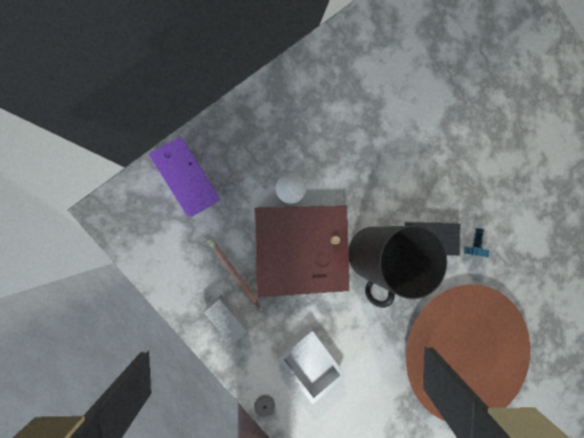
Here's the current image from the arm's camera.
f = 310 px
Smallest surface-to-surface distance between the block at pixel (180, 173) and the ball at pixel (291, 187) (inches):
3 in
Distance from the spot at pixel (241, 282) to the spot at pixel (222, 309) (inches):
2 in
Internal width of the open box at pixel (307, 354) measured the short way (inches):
2 in
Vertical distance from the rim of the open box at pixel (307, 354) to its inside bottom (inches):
1 in
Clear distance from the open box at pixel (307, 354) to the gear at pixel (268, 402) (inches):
2 in
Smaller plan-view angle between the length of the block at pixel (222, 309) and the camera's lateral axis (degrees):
51°
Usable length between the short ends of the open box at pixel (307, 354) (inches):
3 in
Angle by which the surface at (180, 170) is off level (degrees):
0°
